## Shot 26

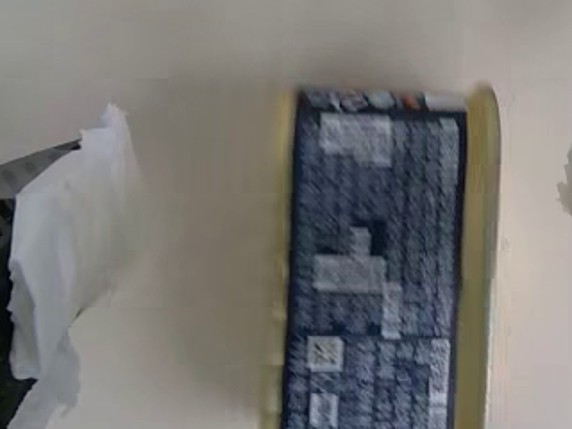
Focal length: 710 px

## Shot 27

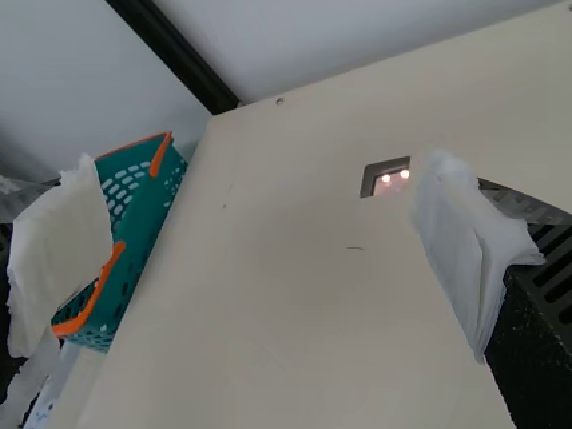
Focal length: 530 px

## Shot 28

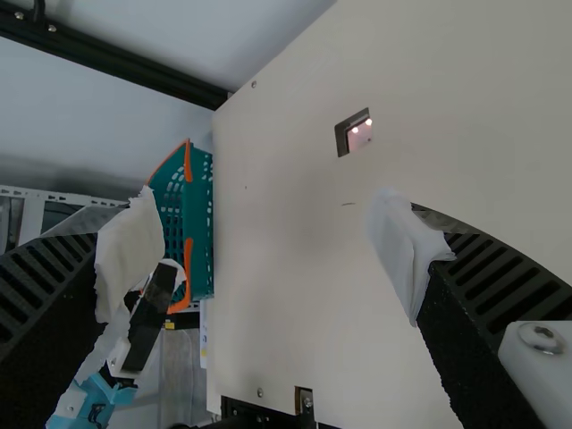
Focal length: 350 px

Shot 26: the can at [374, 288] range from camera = 14.7 cm.
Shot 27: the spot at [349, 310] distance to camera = 55.4 cm.
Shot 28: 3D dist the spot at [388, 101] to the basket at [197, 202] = 45.5 cm.
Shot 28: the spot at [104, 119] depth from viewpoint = 90.5 cm.
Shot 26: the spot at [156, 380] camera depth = 21.8 cm.
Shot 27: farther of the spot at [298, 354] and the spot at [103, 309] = The spot at [103, 309].
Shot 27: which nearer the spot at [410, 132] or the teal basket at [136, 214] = The spot at [410, 132].
